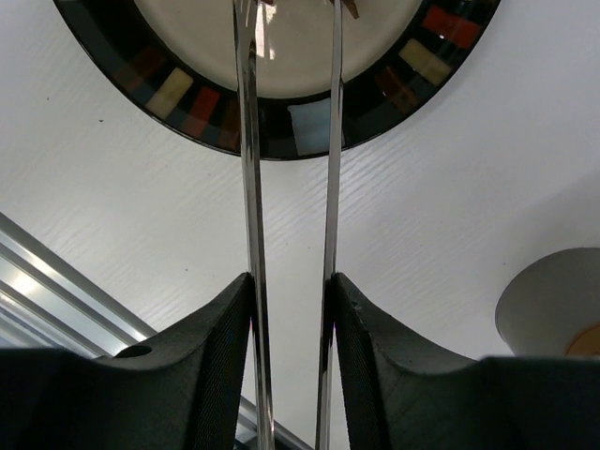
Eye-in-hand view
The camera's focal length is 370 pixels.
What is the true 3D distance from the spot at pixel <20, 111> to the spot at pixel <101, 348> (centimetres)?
19.5 cm

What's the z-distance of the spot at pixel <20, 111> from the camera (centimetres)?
22.0 cm

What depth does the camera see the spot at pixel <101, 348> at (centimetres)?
30.9 cm

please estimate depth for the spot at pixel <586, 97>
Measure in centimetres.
21.7 cm

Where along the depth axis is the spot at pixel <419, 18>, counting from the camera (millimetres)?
185 mm

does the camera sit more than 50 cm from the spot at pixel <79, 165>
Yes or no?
no

